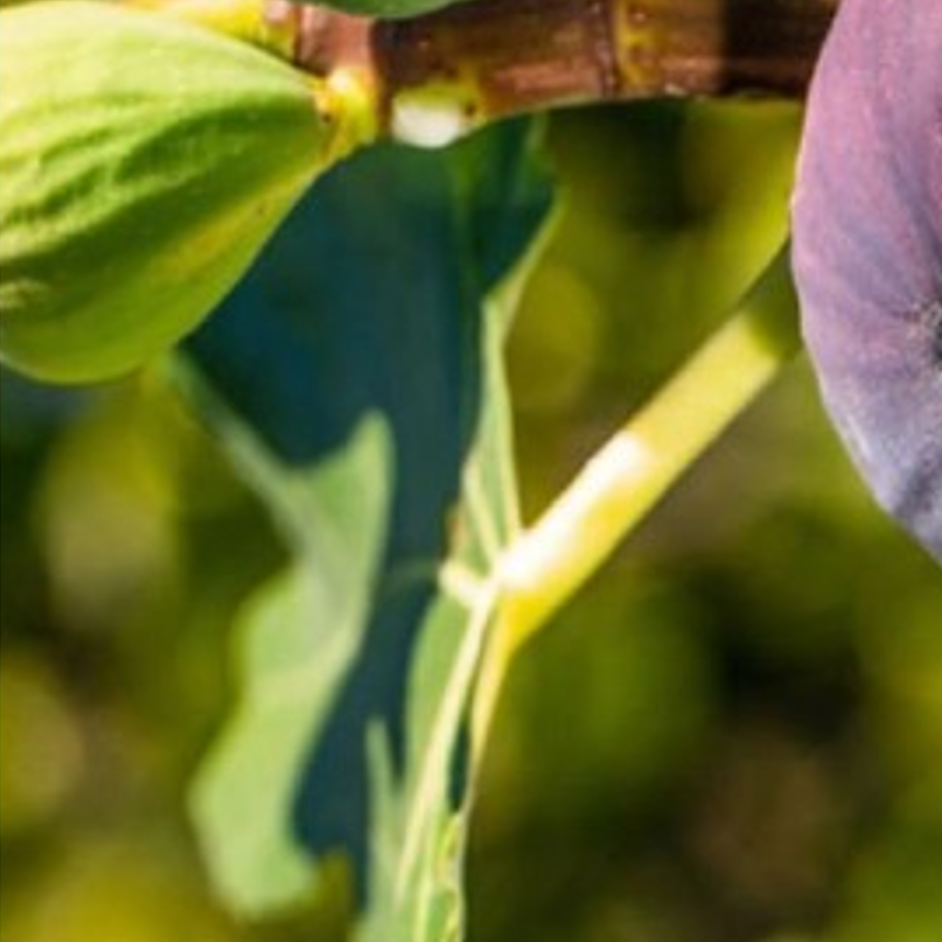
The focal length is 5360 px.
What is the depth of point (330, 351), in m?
0.503
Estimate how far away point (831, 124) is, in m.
0.388
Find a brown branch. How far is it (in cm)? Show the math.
Location: (586, 36)
Edges: (292, 57), (831, 15)
Size in the image = √((831 - 292)² + (57 - 15)²) = 541 px
Physical size ≈ 4.2 cm
Depth = focal length × physical size / size in the image = 5360 × 4.2 / 541 = 41.6 cm
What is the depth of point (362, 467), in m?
0.500
